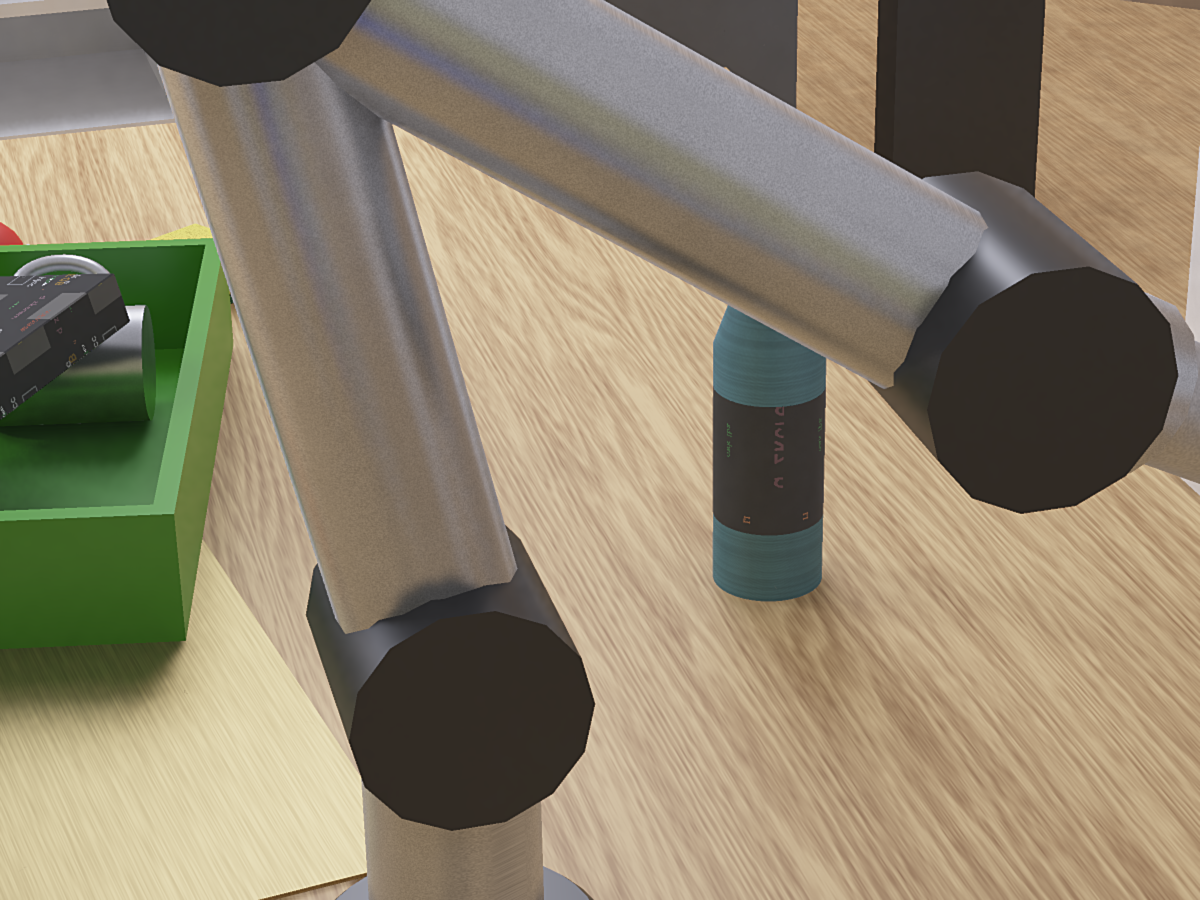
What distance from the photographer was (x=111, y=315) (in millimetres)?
1560

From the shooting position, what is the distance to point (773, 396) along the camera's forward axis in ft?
4.615

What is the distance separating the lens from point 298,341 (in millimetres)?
970

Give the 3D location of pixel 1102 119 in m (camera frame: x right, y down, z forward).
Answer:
(0.767, -0.505, 4.135)

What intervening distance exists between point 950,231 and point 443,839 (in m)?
0.314

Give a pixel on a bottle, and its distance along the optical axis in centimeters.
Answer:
(767, 461), 142.3 centimeters

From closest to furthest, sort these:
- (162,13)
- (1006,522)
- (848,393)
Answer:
(162,13) < (1006,522) < (848,393)

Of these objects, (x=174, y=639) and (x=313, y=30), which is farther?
(x=174, y=639)

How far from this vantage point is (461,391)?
1.014 m

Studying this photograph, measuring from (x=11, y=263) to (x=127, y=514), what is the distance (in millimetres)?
403

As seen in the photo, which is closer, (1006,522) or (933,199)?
(933,199)

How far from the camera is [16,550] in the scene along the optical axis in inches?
55.00

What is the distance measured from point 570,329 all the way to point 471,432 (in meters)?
0.789

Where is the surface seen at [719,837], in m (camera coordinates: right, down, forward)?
(0.055, 0.179, 1.254)

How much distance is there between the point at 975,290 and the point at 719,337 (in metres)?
0.476

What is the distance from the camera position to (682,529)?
153.7cm

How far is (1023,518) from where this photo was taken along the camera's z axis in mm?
1543

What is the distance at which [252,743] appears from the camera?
52.42 inches
